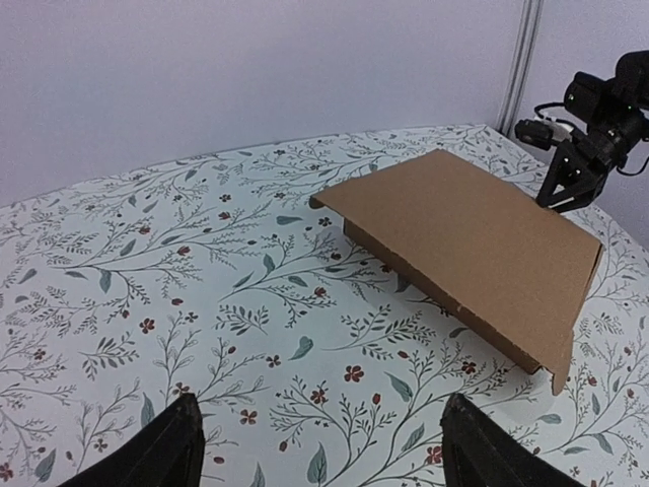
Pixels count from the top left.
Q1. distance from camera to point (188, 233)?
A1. Maybe 400 mm.

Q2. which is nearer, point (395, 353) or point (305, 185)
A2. Point (395, 353) is in front.

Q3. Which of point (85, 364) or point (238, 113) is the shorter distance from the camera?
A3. It looks like point (85, 364) is nearer.

